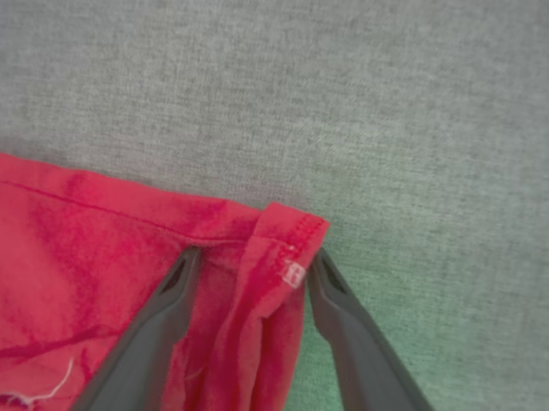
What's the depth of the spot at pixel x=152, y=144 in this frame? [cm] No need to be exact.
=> 10 cm
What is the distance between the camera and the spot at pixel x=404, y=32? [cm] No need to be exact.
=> 10 cm
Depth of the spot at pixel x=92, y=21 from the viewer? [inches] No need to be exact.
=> 4 in
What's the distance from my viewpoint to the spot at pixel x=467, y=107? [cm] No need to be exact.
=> 10 cm
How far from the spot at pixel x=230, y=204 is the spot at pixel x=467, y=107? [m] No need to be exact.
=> 0.09 m
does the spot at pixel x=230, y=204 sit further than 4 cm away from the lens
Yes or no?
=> Yes
